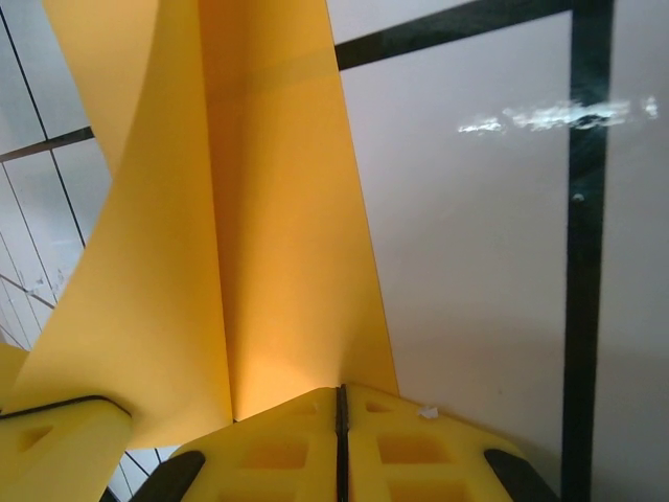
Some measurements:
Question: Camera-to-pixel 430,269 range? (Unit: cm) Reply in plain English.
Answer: It's 6.8 centimetres away.

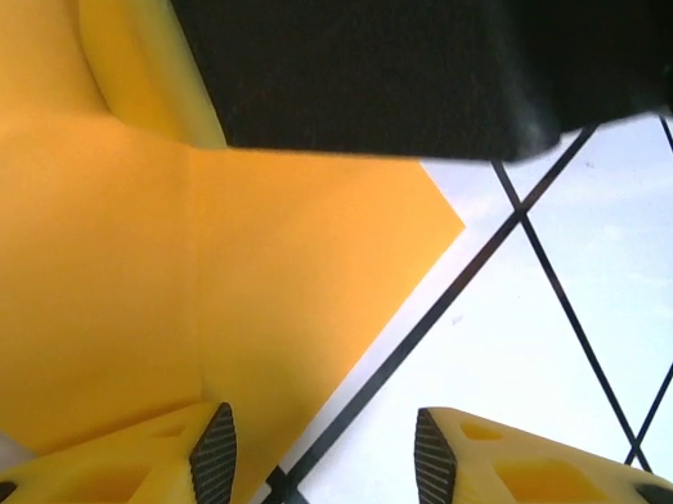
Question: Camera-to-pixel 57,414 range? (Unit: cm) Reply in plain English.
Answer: It's 8.1 centimetres away.

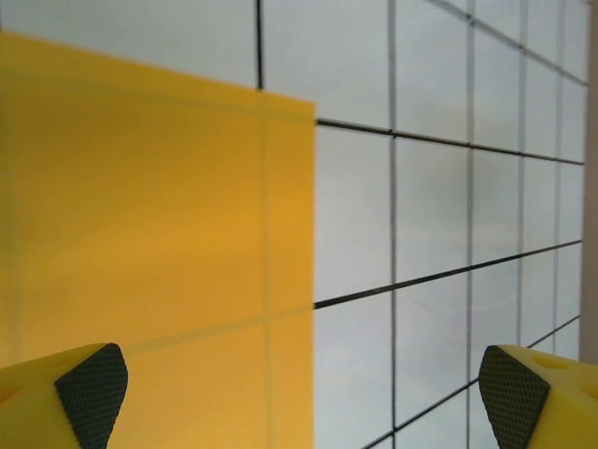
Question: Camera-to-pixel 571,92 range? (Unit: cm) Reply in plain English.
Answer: It's 43.8 centimetres away.

